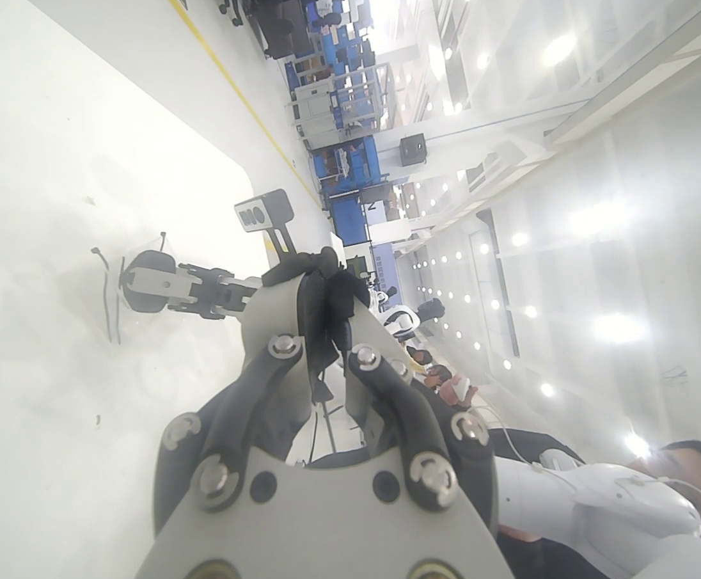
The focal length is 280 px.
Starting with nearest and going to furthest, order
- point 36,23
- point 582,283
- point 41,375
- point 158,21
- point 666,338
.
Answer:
point 41,375
point 36,23
point 158,21
point 666,338
point 582,283

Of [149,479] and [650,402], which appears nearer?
[149,479]

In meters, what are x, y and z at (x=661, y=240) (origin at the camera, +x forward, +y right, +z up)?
(3.539, 3.561, 0.569)

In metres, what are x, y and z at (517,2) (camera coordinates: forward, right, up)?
(4.034, 2.294, 3.979)

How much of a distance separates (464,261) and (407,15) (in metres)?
4.786

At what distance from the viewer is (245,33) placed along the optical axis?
3064 mm

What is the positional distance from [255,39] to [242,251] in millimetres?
4219

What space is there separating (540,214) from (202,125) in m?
5.232

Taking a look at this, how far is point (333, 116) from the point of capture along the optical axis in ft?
15.677

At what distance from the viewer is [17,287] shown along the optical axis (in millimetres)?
198

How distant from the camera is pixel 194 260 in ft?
1.401

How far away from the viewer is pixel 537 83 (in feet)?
13.817

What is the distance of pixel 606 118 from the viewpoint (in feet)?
12.977

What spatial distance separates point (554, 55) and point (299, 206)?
12.997 ft

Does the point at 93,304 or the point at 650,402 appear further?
the point at 650,402

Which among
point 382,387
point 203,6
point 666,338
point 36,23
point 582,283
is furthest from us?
point 582,283

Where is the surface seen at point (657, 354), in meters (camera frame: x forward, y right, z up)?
(3.688, 3.636, -0.764)

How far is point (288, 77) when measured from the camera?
4634mm

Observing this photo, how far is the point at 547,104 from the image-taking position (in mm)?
4401

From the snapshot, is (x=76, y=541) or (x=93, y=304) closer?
(x=76, y=541)

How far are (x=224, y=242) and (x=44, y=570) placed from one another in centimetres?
45.1

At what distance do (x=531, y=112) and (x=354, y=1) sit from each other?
10.022 feet

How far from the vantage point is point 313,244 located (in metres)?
4.398
